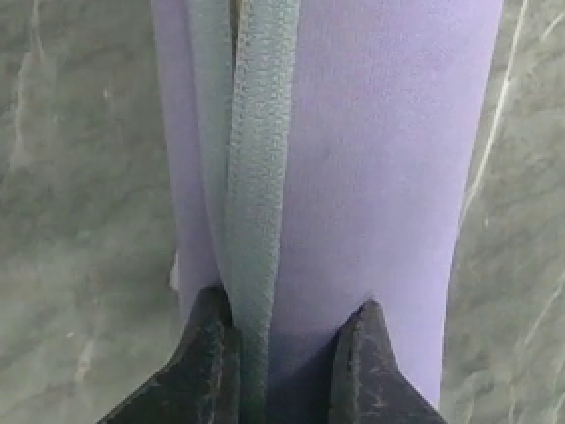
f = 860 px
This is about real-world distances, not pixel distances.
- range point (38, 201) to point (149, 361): 5.5 centimetres.
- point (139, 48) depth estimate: 21.6 centimetres.
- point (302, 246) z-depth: 12.5 centimetres.
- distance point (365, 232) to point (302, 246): 1.1 centimetres.
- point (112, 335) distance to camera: 22.8 centimetres.
